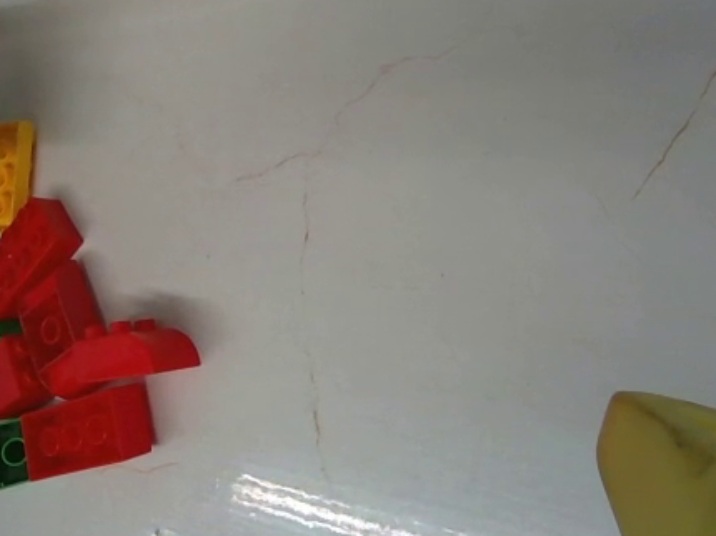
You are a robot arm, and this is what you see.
Prompt: Suppose the red lego at (102, 428) gets flicked horizontally so it crosses the whole picture before leaving. Does it go right or left?
Response: right

Prompt: If the camera pans right, does the yellow plastic brick at (10, 142) leave the frame later or earlier than whatever is at the centre right now?
Response: earlier

Prompt: If the gripper visits the yellow plastic brick at (10, 142) and then comes home, is the outward part of the trip rightward as seen from the wrist camera?
Response: no

